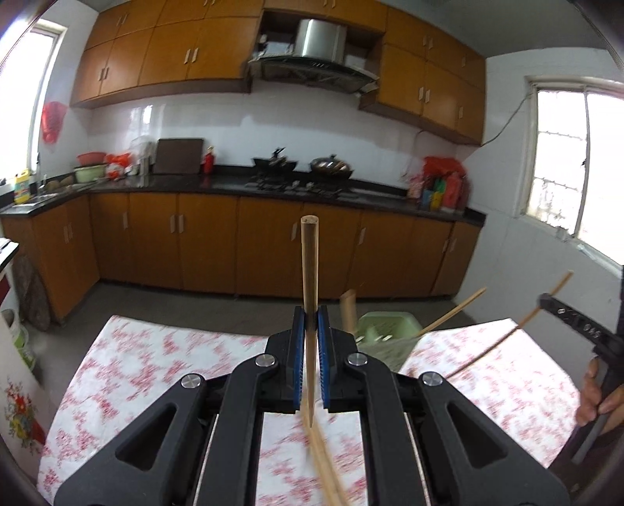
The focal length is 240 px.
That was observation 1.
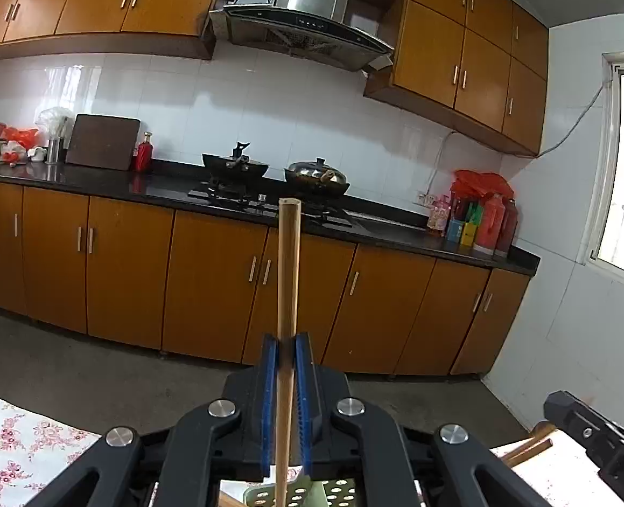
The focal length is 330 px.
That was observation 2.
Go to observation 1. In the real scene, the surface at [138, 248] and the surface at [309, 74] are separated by 1.63 m, point to point.
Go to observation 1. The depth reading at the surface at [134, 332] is 0.37 m.
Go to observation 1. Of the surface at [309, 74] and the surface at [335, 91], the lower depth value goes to the surface at [309, 74].
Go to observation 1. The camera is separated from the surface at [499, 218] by 1.50 m.
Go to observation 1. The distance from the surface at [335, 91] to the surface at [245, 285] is 1.65 m.
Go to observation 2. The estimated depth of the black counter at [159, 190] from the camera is 1.28 m.
